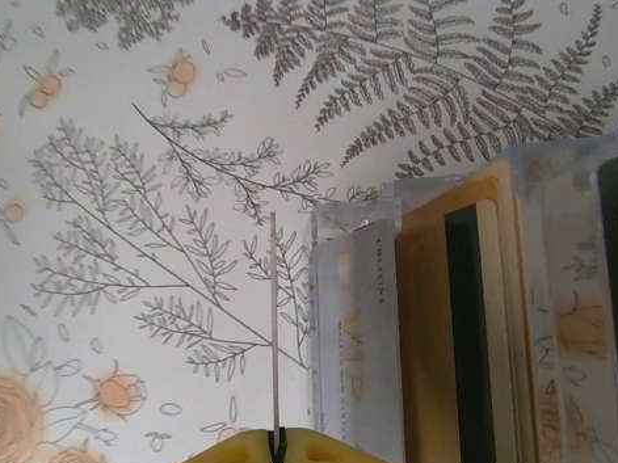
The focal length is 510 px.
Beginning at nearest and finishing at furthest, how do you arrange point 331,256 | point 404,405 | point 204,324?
point 404,405 → point 331,256 → point 204,324

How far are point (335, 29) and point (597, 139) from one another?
0.11 meters

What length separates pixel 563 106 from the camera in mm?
199

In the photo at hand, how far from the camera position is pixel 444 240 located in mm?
133

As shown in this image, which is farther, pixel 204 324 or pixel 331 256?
pixel 204 324

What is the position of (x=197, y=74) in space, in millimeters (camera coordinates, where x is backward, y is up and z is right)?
(-215, 66, -47)

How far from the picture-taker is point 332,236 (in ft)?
0.65

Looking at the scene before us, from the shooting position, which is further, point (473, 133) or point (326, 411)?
point (473, 133)

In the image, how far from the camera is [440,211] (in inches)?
5.34

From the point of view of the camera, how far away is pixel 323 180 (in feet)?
0.66

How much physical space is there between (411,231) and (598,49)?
11.9 centimetres

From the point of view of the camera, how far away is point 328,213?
0.651 feet

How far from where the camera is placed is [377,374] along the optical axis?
142mm

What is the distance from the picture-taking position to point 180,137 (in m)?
0.21

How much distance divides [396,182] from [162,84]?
0.11m

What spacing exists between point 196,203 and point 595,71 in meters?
0.16

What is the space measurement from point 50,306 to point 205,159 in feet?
0.29

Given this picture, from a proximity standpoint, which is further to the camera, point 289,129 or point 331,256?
point 289,129

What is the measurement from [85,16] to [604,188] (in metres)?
0.21

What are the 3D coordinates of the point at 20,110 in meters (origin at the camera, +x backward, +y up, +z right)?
(-0.220, 0.054, -0.128)

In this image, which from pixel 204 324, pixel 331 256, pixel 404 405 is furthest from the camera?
pixel 204 324

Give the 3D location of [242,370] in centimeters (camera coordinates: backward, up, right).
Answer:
(-19.0, -5.3, -2.5)

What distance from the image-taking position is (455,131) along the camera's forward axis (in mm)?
201
